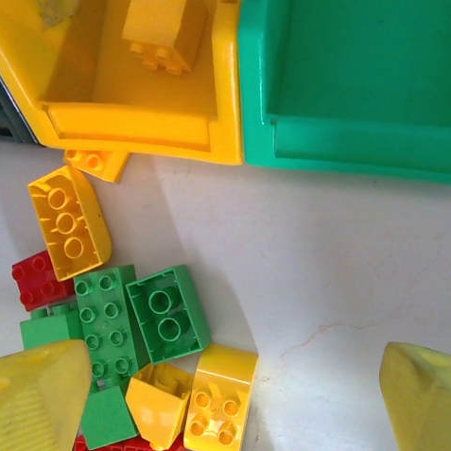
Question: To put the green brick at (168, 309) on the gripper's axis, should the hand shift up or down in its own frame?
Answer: down

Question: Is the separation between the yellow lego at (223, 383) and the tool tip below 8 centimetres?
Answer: no

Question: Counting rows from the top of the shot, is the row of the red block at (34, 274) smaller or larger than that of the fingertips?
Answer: smaller

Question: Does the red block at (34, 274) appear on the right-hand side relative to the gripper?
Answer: no

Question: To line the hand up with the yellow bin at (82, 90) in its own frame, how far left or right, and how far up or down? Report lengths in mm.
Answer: left 94 millimetres, up 45 millimetres

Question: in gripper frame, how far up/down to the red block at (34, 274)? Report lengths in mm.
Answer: down 57 millimetres

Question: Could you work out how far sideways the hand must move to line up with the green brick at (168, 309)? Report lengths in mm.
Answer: left 37 millimetres

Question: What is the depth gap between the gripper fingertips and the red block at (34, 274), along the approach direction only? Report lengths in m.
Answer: 0.121 metres

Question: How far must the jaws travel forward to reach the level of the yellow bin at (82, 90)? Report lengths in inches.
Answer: 6.7 inches

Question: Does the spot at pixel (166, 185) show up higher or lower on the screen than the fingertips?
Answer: higher

